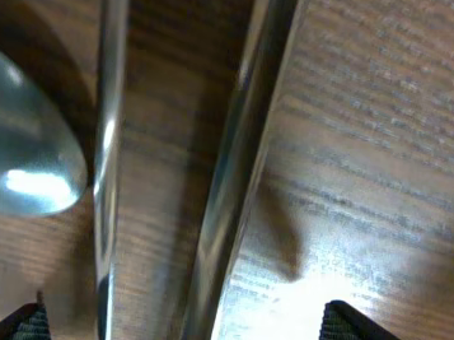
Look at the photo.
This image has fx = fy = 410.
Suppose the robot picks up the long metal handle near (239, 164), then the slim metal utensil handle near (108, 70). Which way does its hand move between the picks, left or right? left
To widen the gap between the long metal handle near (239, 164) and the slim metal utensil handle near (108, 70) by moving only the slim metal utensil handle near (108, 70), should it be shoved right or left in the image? left
